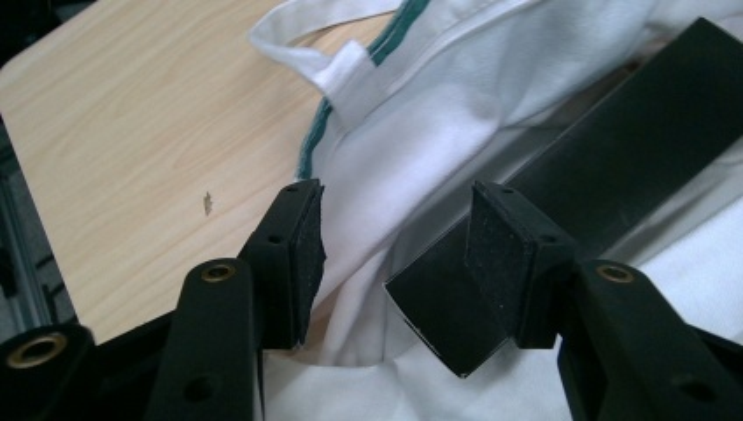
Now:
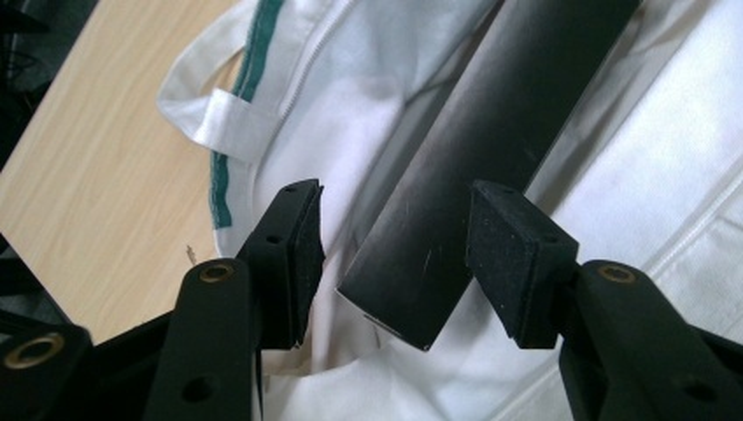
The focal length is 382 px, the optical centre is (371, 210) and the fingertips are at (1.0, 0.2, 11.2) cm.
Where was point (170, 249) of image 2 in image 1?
[187, 190]
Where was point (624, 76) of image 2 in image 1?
[707, 180]
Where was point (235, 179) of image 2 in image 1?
[326, 136]
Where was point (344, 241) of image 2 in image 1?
[392, 240]
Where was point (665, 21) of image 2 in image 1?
out of view
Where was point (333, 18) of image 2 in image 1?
[480, 23]
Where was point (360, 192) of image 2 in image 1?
[428, 197]
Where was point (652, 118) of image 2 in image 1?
[734, 226]
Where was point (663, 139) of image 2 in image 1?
[735, 249]
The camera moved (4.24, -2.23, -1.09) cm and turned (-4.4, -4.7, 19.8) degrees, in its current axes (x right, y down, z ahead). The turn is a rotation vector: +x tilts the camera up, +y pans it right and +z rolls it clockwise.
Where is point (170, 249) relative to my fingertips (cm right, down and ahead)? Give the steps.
In image 1: (187, 190)
Lens distortion: small
With the camera's turn undone = (187, 190) rotated by (4.4, 4.7, -19.8) degrees = (223, 219)
Shift in x = 223 - 170 = 53 px
Pixels from centre = 223 - 371 = -148 px
Depth = (focal length * move right - pixels from centre * move ahead) / shift = (382 * 4.24 - (-148) * (-1.09)) / 53 = (1619.68 - 161.32) / 53 = 1458.36 / 53 = 27.5 cm
Right of the camera = (x - centre x) * depth / focal length = (170 - 371) * 27.5 / 382 = -14.5 cm
Down from the camera = (y - centre y) * depth / focal length = (249 - 210) * 27.5 / 382 = 2.8 cm
From the fingertips = (right, down, depth) - fingertips = (-14.5, 2.8, 27.5) - (1.0, 0.2, 11.2) = (-15.5, 2.6, 16.3) cm
Between the fingers? no
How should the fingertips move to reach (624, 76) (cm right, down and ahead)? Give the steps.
In image 1: (707, 180)
Lens distortion: small
With the camera's turn undone = (707, 180) rotated by (4.4, 4.7, -19.8) degrees = (735, 17)
Shift in x = 735 - 624 = 111 px
Pixels from centre = 735 - 371 = 364 px
Depth = (focal length * move right - pixels from centre * move ahead) / shift = (382 * 4.24 - 364 * (-1.09)) / 111 = (1619.68 - (-396.76)) / 111 = 2016.44 / 111 = 18.2 cm
Right of the camera ≈ 12.2 cm
Down from the camera ≈ -6.5 cm
From the fingertips = (right, down, depth) - fingertips = (12.2, -6.5, 18.2) - (1.0, 0.2, 11.2) = (11.2, -6.7, 7.0) cm
Between the fingers? no
